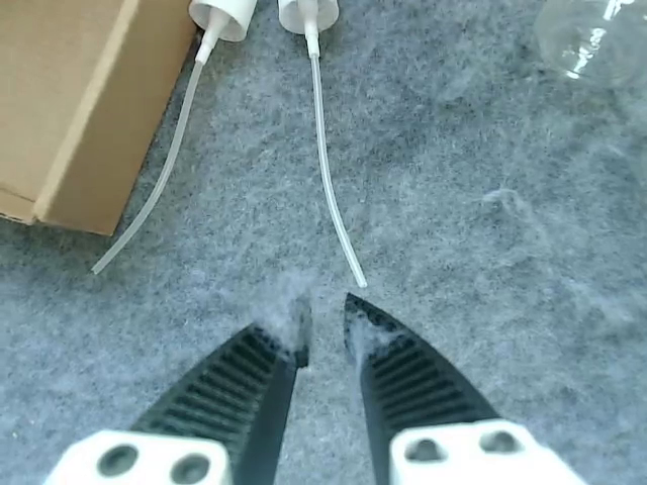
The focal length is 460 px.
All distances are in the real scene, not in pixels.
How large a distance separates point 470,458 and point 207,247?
132mm

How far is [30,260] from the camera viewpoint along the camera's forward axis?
189 millimetres

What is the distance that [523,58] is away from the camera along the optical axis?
17.4 cm

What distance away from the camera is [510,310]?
163 millimetres

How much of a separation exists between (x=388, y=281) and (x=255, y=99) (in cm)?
9.1

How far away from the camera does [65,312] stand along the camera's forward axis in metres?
0.184

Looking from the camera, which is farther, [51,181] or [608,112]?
[608,112]

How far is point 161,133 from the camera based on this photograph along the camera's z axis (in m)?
0.189

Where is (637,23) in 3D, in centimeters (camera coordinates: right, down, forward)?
(11.9, -8.2, 17.0)

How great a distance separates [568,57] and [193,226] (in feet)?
0.517

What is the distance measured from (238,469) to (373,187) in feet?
0.395

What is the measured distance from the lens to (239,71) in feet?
0.617

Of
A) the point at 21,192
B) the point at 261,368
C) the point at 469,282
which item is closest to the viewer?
the point at 261,368

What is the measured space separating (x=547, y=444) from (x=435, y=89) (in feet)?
0.439

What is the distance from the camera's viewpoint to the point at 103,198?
0.553ft

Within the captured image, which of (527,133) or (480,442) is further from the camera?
(527,133)

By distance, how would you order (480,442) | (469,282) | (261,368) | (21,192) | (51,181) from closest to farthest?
(480,442) < (261,368) < (51,181) < (469,282) < (21,192)

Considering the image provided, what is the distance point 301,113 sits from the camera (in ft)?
0.598

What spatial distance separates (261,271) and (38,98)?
0.124m

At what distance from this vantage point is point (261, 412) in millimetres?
90

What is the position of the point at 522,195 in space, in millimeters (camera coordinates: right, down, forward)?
(73, -17, 168)

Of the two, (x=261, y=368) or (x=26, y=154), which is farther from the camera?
(x=26, y=154)

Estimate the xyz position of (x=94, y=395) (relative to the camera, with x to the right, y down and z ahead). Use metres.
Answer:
(-0.089, 0.060, 0.178)
